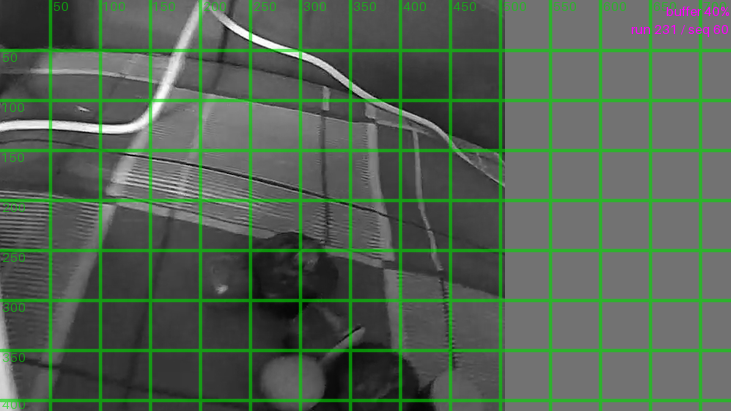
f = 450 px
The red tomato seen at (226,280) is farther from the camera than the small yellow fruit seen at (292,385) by 3.5 centimeters.
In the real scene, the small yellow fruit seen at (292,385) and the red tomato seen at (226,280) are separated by 6.0 centimeters, point to point.
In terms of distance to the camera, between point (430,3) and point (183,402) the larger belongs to point (430,3).
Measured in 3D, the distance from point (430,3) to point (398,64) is 7.4 centimeters.
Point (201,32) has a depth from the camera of 42.0 centimeters.
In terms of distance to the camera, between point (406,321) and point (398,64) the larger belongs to point (398,64).
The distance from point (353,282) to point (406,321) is 3.8 centimeters.
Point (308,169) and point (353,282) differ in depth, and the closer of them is point (353,282).
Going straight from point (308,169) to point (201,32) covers 19.6 centimeters.
